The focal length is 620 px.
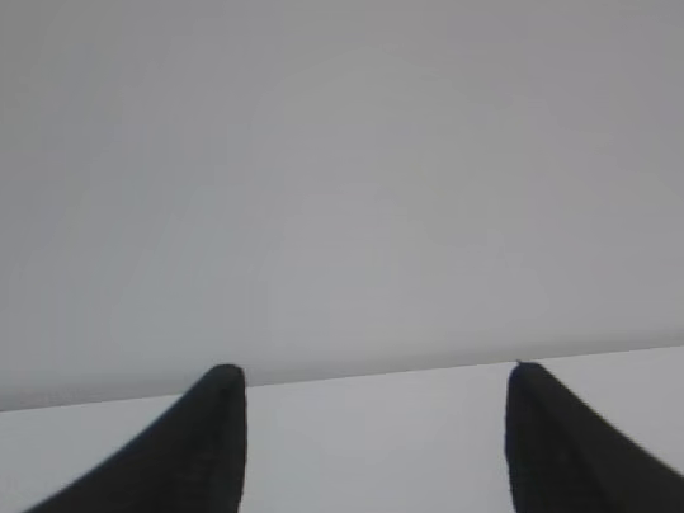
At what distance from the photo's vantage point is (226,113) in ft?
1.494

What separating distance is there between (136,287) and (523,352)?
0.358 meters

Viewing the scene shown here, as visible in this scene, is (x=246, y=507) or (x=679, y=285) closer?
(x=246, y=507)

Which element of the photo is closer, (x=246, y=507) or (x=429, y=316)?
(x=246, y=507)

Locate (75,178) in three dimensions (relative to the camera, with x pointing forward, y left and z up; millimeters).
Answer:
(467, 195, 57)

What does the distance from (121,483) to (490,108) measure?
44.3 centimetres

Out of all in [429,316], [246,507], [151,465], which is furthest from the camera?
[429,316]

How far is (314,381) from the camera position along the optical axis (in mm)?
556

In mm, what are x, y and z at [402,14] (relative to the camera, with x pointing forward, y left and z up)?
(433, -43, 169)

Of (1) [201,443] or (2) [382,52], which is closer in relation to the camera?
(1) [201,443]

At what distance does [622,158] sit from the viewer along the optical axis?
50.8cm

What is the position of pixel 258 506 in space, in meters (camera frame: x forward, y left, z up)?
(0.426, 0.056, -0.167)

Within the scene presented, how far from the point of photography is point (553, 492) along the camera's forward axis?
0.298 feet

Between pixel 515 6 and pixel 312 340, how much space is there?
1.044ft

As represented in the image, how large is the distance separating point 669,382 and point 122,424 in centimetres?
46.9

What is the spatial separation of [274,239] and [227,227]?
3.8 cm

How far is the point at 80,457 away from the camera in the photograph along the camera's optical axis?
1.508 feet

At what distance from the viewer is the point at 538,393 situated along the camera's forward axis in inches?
3.95

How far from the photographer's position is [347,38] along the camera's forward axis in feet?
1.437

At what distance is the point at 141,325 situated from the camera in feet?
1.747

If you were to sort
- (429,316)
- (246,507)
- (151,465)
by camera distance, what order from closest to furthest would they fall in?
(151,465) < (246,507) < (429,316)

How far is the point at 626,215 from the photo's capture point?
1.758 ft

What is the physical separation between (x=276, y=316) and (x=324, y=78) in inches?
8.24
